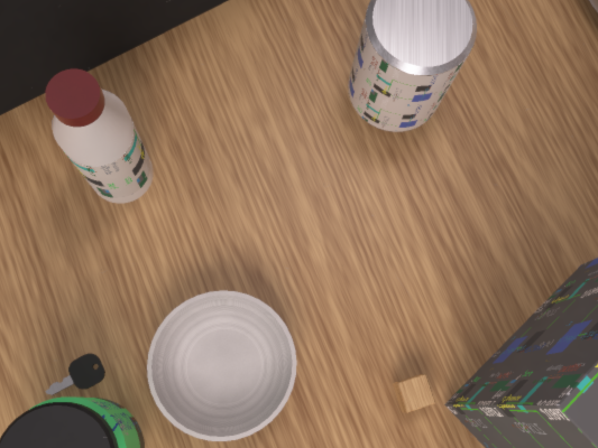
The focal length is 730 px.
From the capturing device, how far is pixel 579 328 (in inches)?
15.80

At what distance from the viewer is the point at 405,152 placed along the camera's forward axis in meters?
0.569

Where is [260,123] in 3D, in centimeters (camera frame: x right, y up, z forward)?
(-3.0, 7.8, 56.9)

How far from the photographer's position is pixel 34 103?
1.850ft

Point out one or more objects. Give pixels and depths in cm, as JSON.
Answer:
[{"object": "bottle", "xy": [99, 137], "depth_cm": 43.6}, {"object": "key", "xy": [81, 374], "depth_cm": 51.5}]

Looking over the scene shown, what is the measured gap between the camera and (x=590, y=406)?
0.324 meters

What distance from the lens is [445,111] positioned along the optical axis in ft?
1.900

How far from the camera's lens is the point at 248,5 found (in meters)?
0.593

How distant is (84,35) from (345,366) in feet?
0.993

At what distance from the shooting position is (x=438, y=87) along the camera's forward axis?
497 mm

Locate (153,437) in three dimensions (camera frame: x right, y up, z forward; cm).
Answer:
(-10.1, -14.8, 51.0)

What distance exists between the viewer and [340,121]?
1.879 feet
